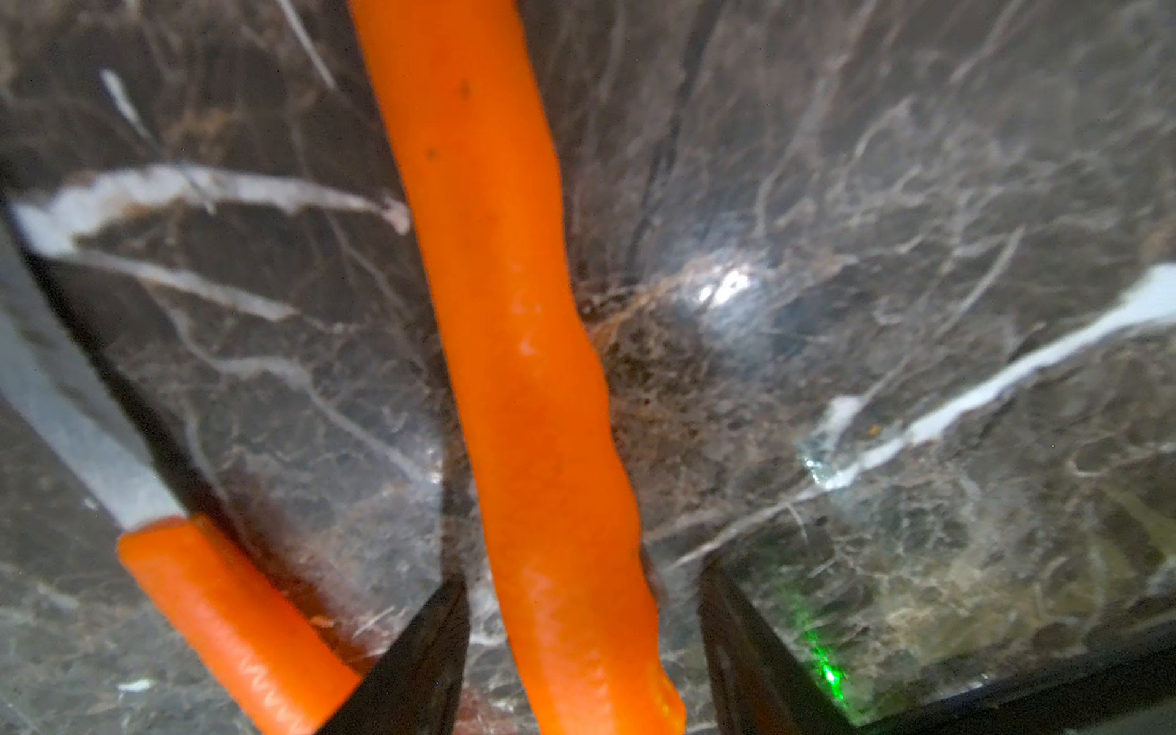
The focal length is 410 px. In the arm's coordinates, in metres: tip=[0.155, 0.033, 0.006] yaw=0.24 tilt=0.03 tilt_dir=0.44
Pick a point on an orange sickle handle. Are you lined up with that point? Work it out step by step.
Orange sickle handle: at (263, 652)
Spot straight below the gripper: (588, 600)
Gap right in the picture ≈ -0.066 m
Gap up in the picture ≈ 0.002 m
Picture right, in the arm's axes = (cos(yaw), sin(yaw)) = (cos(0.24), sin(0.24)) = (0.971, 0.238)
Picture up, in the arm's axes = (-sin(yaw), cos(yaw)) = (-0.238, 0.971)
Move = gap right × picture right + gap up × picture up = -0.066 × (0.971, 0.238) + 0.002 × (-0.238, 0.971) = (-0.065, -0.014) m
Target = tip + move = (0.155, 0.033) + (-0.065, -0.014) = (0.090, 0.019) m
Distance to move = √((-0.065)² + (-0.014)²) = 0.066 m
Lined up (within 0.02 m)? 0.066 ≥ 0.02, so no
